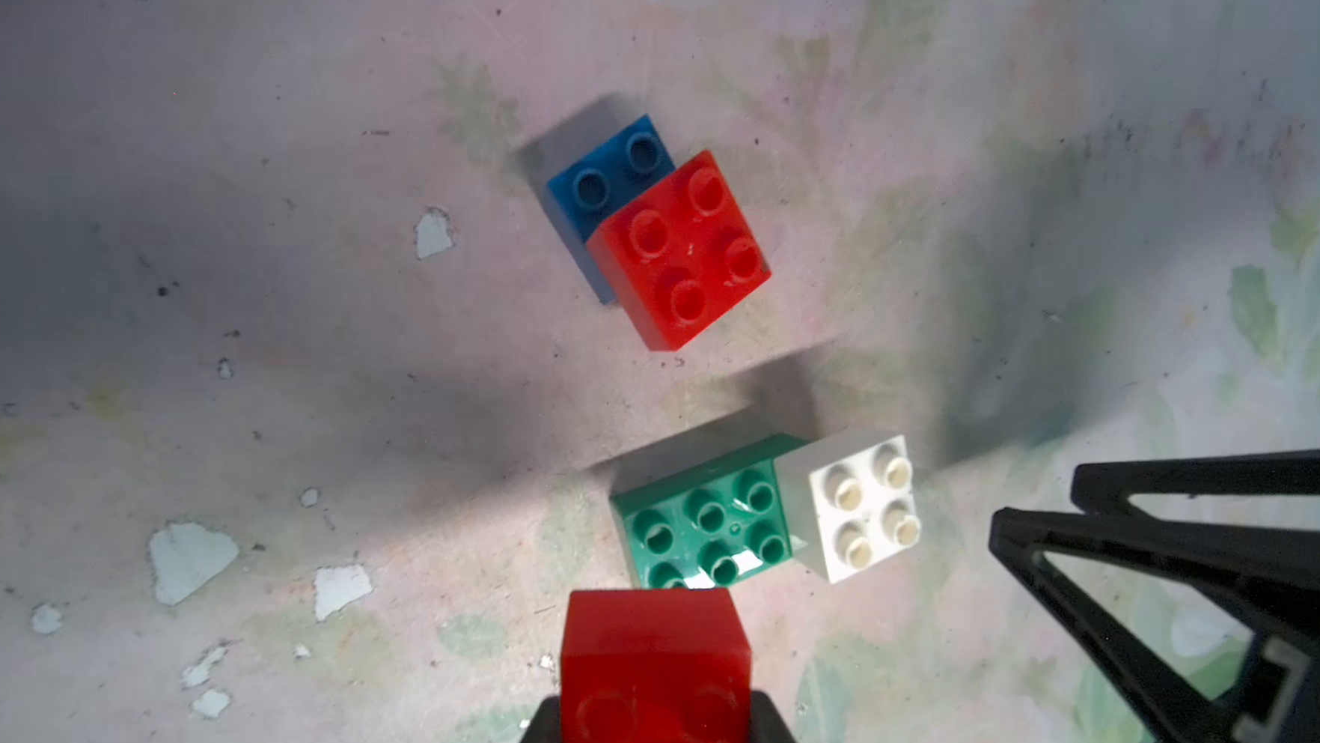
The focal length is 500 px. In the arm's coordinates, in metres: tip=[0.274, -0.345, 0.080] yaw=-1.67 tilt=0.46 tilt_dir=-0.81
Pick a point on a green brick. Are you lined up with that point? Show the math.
Green brick: pixel (703, 521)
Where the gripper would land: (654, 699)
Error right in the image ≈ 0.029 m
Error up in the image ≈ 0.015 m
Image right, in the arm's axes = (cos(yaw), sin(yaw)) = (cos(-1.67), sin(-1.67)) = (-0.099, -0.995)
Image up, in the arm's axes = (-sin(yaw), cos(yaw)) = (0.995, -0.099)
Move = error right × image right + error up × image up = 0.029 × (-0.099, -0.995) + 0.015 × (0.995, -0.099) = (0.012, -0.030) m
Goal = tip + move = (0.274, -0.345) + (0.012, -0.030) = (0.286, -0.375) m
Length of the move = √(0.012² + (-0.030)²) = 0.032 m
Lined up (within 0.02 m)? 0.032 ≥ 0.02, so no
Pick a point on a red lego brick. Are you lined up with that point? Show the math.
Red lego brick: pixel (652, 646)
Where the gripper would land: (654, 699)
Error right in the image ≈ -0.005 m
Error up in the image ≈ 0.018 m
Image right, in the arm's axes = (cos(yaw), sin(yaw)) = (cos(-1.67), sin(-1.67)) = (-0.099, -0.995)
Image up, in the arm's axes = (-sin(yaw), cos(yaw)) = (0.995, -0.099)
Move = error right × image right + error up × image up = -0.005 × (-0.099, -0.995) + 0.018 × (0.995, -0.099) = (0.018, 0.003) m
Goal = tip + move = (0.274, -0.345) + (0.018, 0.003) = (0.292, -0.342) m
Length of the move = √(0.018² + 0.003²) = 0.018 m
Lined up (within 0.02 m)? 0.018 < 0.02, so yes
